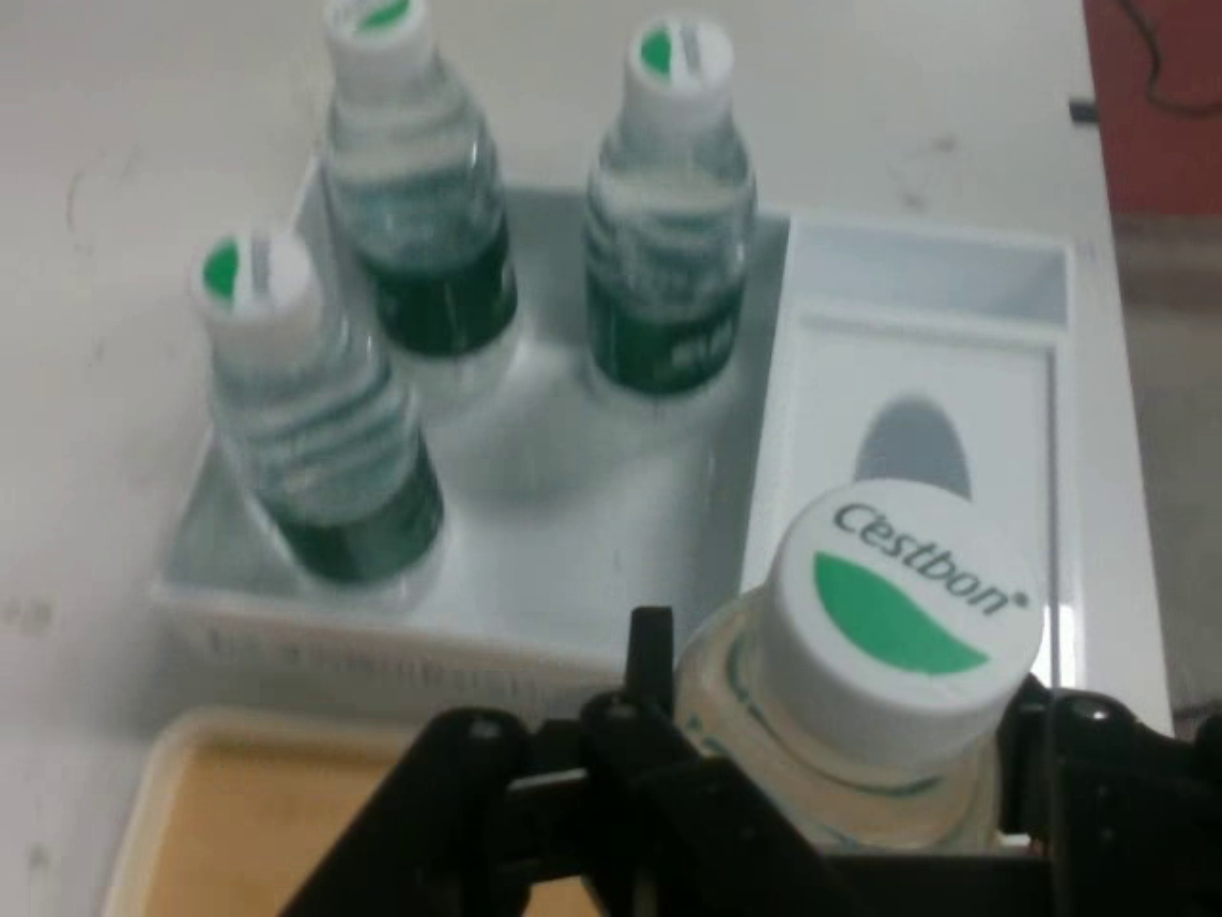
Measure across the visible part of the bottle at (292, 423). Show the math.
Physical size ≈ 5.8 cm
Edge pixels: (231, 465), (386, 360)
Size in pixels = sqrt((386 - 231)^2 + (465 - 360)^2) = 187 px
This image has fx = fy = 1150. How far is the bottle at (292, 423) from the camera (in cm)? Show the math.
Distance = focal length * physical size / size in pixels = 1150 * 5.8 / 187 = 35.7 cm
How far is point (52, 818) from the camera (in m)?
0.421
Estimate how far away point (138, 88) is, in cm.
59.4
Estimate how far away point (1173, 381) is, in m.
1.246
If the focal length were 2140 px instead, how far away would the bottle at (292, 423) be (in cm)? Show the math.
Distance = focal length * physical size / size in pixels = 2140 * 5.8 / 187 = 66.4 cm
